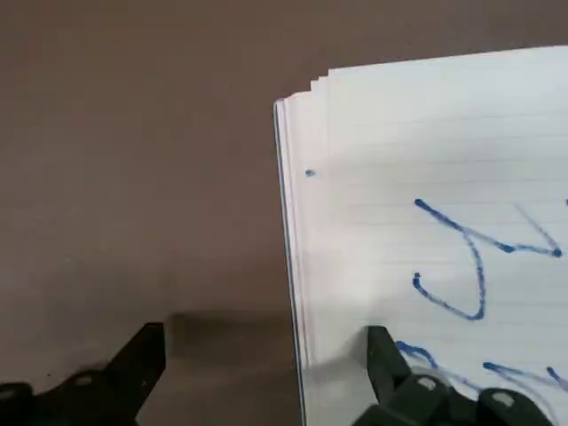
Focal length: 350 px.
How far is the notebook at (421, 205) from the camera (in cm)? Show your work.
Actual span ≈ 12.4 cm
Opposite edges: (421, 60), (422, 366)
Span in the image = √((422 − 421)² + (366 − 60)²) = 306 px
Depth = focal length × actual span ÷ span in the image = 350 × 12.4 ÷ 306 = 14.2 cm
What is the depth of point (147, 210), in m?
0.154
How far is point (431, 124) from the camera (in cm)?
13.5
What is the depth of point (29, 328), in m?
0.160
